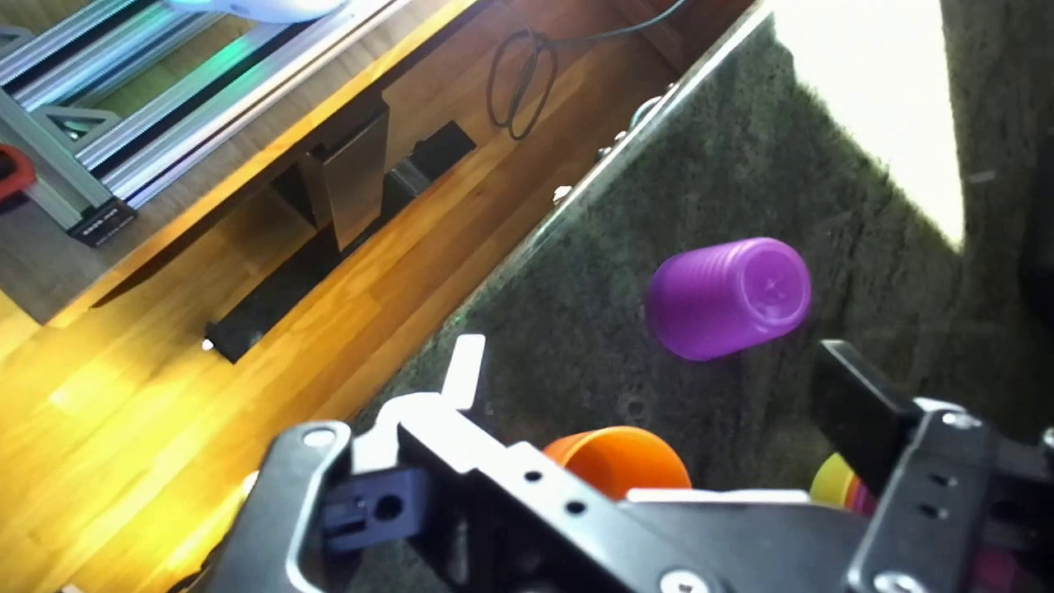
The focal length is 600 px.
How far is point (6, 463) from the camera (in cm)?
107.1
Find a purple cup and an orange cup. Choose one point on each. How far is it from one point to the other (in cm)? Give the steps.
Purple cup: at (729, 291), depth ≈ 33.7 cm
Orange cup: at (620, 458), depth ≈ 32.6 cm
Offset in the image plane ≈ 11.0 cm
Depth offset = 33.7 − 32.6 = 1.1 cm
Straight-line distance = √(offset in the image plane² + depth offset²) = √(11.0² + 1.1²) = 11.1 cm
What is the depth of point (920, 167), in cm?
49.0
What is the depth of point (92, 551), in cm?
109.3
